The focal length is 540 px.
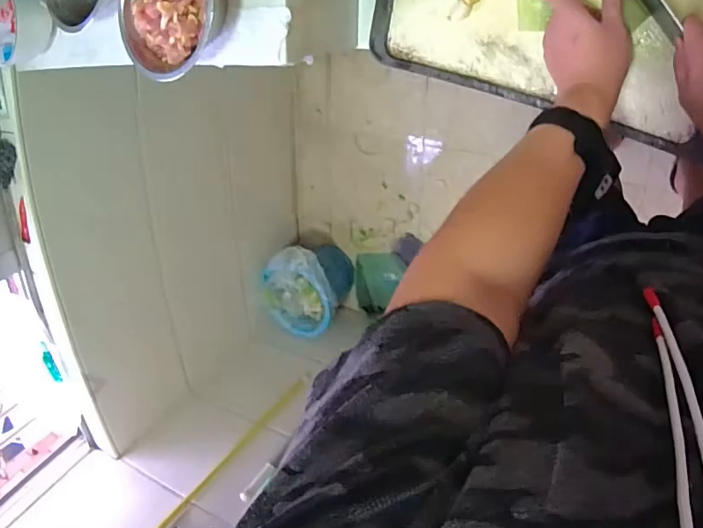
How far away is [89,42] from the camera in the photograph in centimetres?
63.0

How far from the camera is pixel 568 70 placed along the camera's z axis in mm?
425

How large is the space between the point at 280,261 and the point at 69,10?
99.2 cm

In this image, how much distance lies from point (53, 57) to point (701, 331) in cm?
85.4

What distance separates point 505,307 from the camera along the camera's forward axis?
32.9cm

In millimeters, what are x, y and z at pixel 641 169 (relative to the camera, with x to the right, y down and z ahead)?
(677, -223, 1130)

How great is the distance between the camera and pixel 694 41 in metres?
0.351

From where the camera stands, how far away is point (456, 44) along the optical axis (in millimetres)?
550

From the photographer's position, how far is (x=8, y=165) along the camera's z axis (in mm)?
829

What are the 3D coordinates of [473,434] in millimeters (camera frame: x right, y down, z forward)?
(55, 81, 242)

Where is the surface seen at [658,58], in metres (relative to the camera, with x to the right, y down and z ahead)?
(0.302, -0.207, 0.450)

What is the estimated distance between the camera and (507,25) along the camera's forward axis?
50.7cm

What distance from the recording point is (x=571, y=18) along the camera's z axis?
413mm

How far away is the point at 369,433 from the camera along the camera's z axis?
9.69 inches
